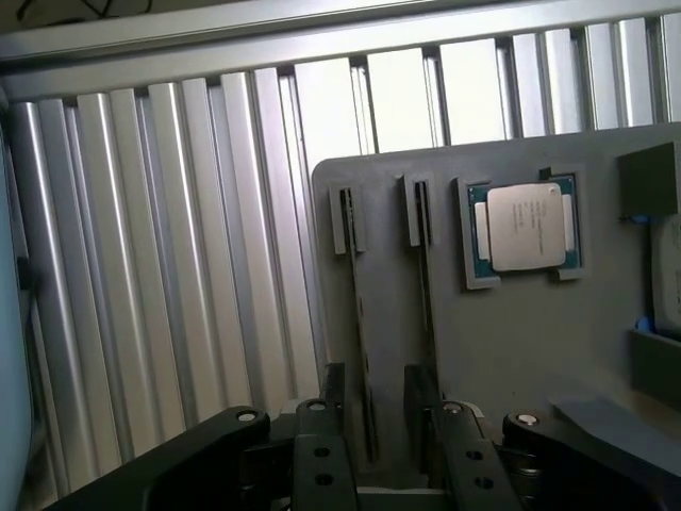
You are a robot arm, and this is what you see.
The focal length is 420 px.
1. Check whether the width of the processor chip is under 6 centimetres.
Yes
